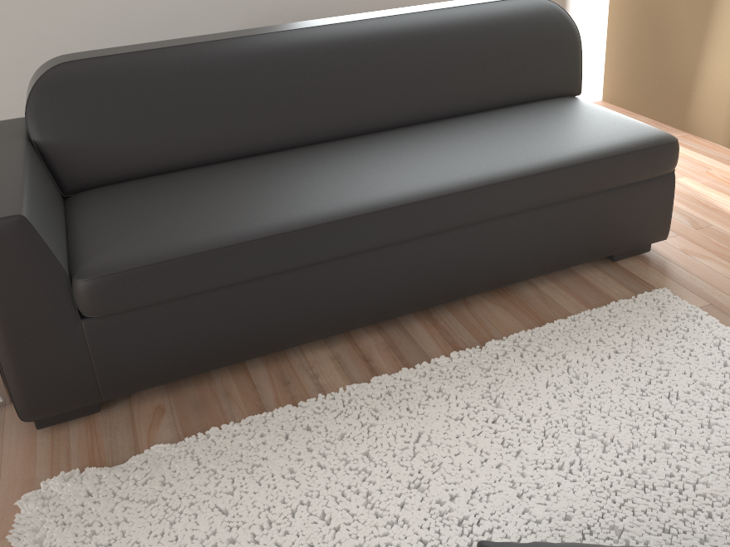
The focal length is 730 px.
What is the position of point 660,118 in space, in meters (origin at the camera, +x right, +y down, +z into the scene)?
(1.60, -0.84, 3.89)

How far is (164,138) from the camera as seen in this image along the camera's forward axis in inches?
93.8

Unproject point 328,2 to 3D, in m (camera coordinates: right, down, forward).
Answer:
(-0.18, -1.31, 3.41)

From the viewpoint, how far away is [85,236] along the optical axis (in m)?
2.05

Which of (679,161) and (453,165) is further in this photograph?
(679,161)

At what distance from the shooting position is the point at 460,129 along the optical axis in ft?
8.52

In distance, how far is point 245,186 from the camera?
2.27 metres

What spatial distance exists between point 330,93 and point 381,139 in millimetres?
245

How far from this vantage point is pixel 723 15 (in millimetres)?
3321

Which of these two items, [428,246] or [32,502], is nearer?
[32,502]

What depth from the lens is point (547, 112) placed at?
2699 mm

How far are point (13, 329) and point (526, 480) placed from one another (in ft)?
4.33

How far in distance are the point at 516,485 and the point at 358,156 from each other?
3.83ft

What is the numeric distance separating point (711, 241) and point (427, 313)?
45.6 inches

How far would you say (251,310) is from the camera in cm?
212

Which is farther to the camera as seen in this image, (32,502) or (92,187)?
(92,187)

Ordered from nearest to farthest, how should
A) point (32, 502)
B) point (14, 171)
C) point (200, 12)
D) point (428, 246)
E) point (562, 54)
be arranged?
point (32, 502) < point (14, 171) < point (428, 246) < point (562, 54) < point (200, 12)

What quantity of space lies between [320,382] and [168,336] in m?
0.45

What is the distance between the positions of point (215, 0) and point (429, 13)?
1080 mm

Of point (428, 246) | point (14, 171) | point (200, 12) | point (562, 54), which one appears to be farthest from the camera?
point (200, 12)

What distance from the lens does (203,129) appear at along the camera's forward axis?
95.2 inches

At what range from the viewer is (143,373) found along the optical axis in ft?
6.83

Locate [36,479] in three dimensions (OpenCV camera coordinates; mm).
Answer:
(-832, 518, 1925)
